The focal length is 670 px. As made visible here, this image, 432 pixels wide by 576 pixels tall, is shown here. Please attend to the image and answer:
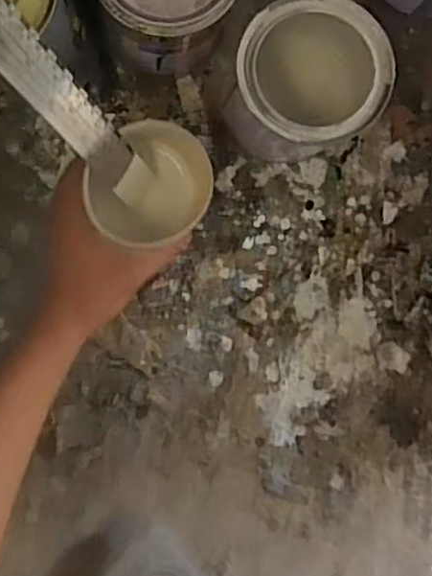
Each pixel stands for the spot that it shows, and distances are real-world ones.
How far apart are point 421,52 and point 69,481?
46.1cm

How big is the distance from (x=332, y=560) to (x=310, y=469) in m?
0.071

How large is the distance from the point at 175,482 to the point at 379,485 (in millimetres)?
164

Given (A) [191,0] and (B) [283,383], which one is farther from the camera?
(B) [283,383]

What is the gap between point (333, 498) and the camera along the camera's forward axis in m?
0.598

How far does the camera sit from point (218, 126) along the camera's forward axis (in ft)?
1.865

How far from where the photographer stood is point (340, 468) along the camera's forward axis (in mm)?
598

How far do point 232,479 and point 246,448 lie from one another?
27mm

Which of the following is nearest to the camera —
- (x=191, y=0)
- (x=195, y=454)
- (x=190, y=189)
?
(x=191, y=0)

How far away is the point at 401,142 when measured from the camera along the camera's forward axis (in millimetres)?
584

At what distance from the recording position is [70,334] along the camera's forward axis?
0.466 m

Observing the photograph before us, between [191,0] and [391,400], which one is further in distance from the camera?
[391,400]

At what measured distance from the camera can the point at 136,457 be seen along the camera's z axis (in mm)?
578

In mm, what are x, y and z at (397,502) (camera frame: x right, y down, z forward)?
(142, 162, 606)

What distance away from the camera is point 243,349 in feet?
1.908

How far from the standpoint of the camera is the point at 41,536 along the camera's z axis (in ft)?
1.888

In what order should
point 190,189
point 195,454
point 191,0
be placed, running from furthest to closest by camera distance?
point 195,454 → point 190,189 → point 191,0

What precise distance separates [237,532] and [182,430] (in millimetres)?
88

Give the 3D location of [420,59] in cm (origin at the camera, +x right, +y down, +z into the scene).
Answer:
(17.8, -19.9, 56.9)

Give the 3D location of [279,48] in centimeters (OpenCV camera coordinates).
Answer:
(5.2, -19.4, 52.1)

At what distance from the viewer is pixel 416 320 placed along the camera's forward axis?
596mm

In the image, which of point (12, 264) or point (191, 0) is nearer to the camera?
point (191, 0)

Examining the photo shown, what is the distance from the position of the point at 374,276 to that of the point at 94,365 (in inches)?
9.64
